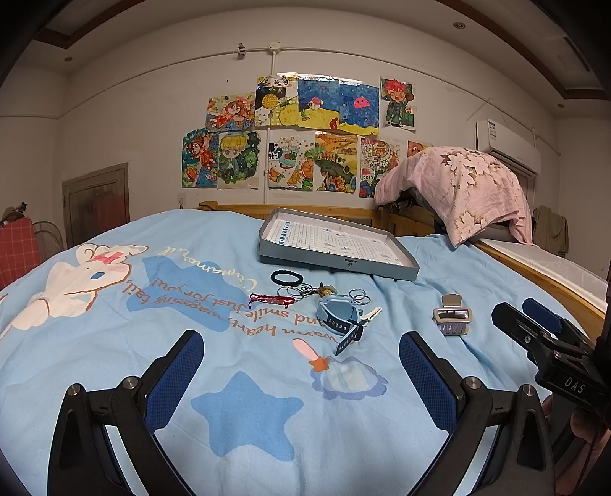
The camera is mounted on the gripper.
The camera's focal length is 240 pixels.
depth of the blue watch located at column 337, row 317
Approx. 0.299 metres
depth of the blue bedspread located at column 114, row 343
Approx. 0.172 metres
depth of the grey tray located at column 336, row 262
Approx. 0.460 metres
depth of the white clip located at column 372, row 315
Approx. 0.335 metres
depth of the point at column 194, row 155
Approx. 1.222 metres
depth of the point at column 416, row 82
Approx. 1.066 metres
